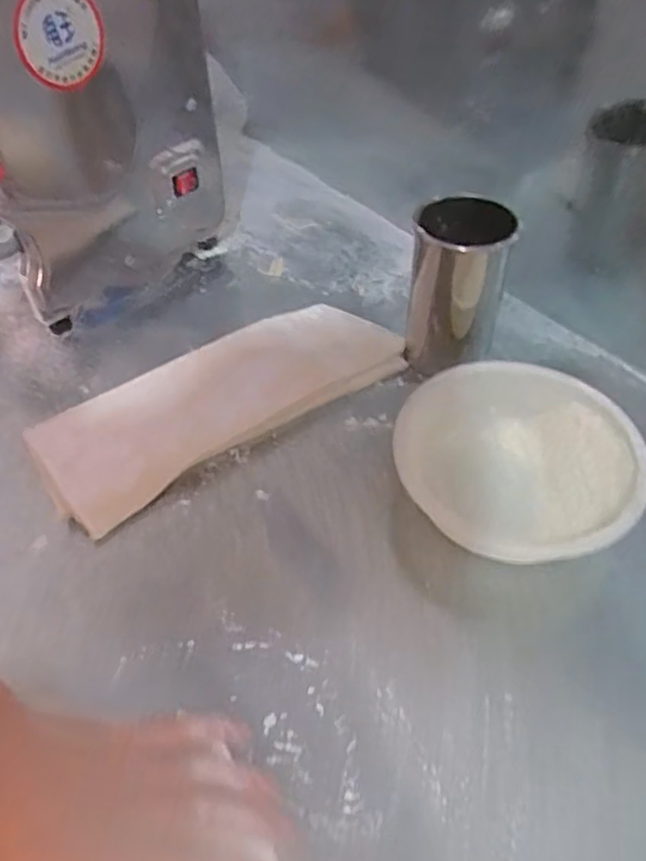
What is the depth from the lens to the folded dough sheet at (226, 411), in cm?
63.8
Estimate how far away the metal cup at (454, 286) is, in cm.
63.6
